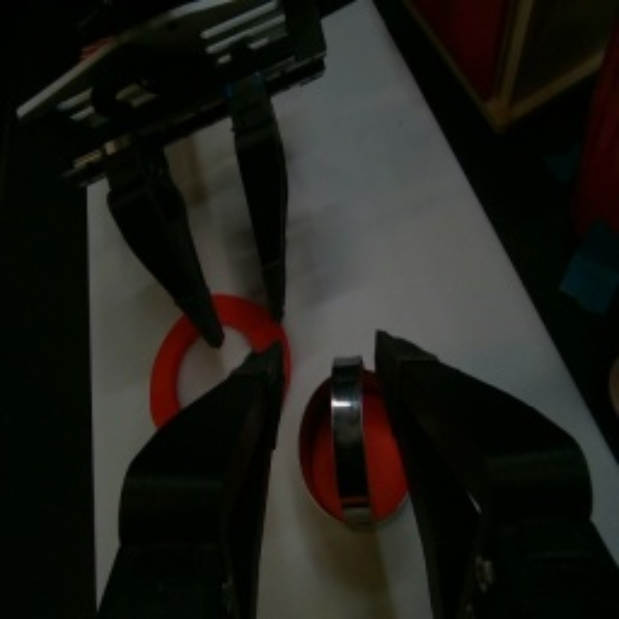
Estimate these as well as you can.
Query: What's the distance to the cutter at [346, 441] from the camera position?
Result: approx. 12.6 centimeters
Query: How far from the camera would you say the spot at [27, 339] is?
Result: approx. 24.8 centimeters
Query: Compare the spot at [354, 146] with the spot at [581, 317]: which one is closer to the camera?
Result: the spot at [581, 317]
Query: From the camera, how far is the spot at [513, 351]?
Result: approx. 18.2 centimeters
Query: How far do you reckon the spot at [27, 339] is from the cutter at [346, 441]?
Result: approx. 23.3 centimeters
Query: How far is the spot at [513, 351] away from the spot at [354, 146]?
Result: approx. 13.3 centimeters
Query: What is the distance between the camera and the spot at [68, 596]?
Result: approx. 18.7 centimeters
Query: Find the depth of the spot at [477, 313].
Result: approx. 19.2 centimeters
